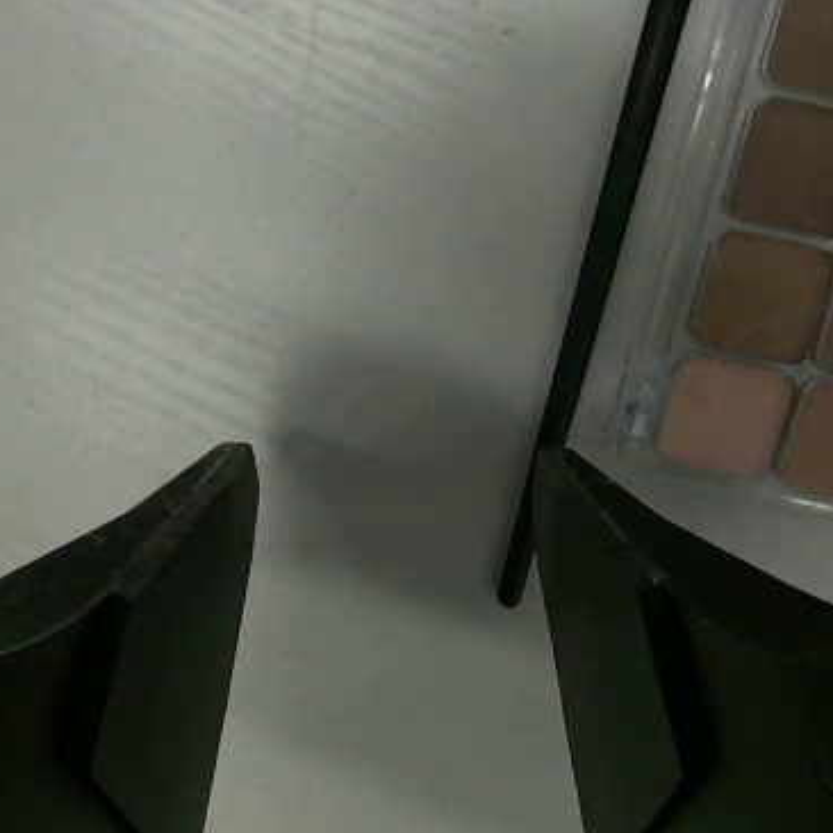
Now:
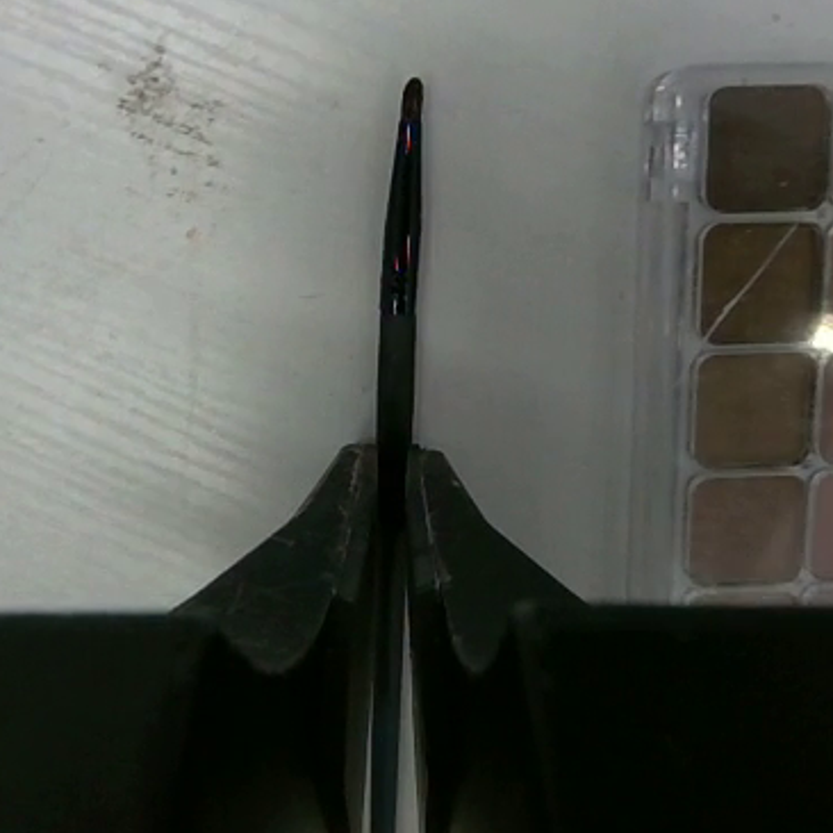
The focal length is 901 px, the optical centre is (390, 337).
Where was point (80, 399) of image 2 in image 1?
[203, 44]
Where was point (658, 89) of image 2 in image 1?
out of view
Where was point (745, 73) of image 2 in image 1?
out of view
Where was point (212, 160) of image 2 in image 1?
out of view
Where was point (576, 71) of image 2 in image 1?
out of view
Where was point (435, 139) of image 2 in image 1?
out of view
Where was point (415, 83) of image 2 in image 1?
out of view
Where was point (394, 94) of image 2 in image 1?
out of view
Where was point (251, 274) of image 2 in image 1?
out of view
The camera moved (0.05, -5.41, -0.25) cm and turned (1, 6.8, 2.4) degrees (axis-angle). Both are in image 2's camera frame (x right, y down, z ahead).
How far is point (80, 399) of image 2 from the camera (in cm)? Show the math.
In image 1: (203, 44)
Lens distortion: small
With the camera's turn undone = (203, 44) rotated by (-1, -6.8, -2.4) degrees = (77, 62)
Disparity in y = 62 - 399 = -337 px
Pixels from centre = 62 - 337 = -275 px
Depth = (focal length × move down - pixels from centre × move ahead) / disparity = (901 × (-5.41) - (-275) × (-0.25)) / (-337) = (-4874.41 - 68.75) / (-337) = -4943.16 / (-337) = 14.7 cm
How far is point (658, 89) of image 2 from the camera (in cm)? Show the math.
In image 1: out of view, so can't triangulate
Depth ≈ 13.8 cm
